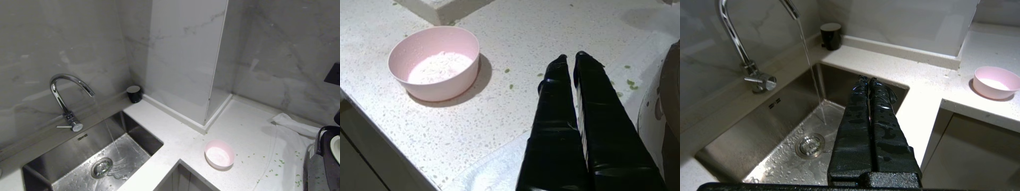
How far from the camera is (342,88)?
18.96 inches

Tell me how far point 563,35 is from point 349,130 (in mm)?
388

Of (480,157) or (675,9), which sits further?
(675,9)

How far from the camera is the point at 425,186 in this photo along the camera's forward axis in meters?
0.387

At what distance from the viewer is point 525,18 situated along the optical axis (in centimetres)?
55.7

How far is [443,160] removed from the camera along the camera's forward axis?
1.235 feet

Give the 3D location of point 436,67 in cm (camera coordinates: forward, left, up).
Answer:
(48.3, 10.4, 4.0)

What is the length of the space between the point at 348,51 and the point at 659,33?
49.5 cm

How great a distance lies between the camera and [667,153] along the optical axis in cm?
16.0

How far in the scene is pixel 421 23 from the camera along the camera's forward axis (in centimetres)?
57.4

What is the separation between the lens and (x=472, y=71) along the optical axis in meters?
0.428

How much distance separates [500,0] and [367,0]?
0.846 feet

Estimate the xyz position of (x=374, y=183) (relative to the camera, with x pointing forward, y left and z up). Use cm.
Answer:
(67.6, 26.2, -17.3)

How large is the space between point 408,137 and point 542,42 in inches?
9.41

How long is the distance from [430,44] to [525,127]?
203mm

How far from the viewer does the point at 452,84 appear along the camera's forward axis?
0.413 metres

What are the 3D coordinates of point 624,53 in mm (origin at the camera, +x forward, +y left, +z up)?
(461, -173, 62)

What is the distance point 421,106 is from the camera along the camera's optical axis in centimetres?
43.9

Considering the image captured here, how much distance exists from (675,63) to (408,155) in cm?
31.4
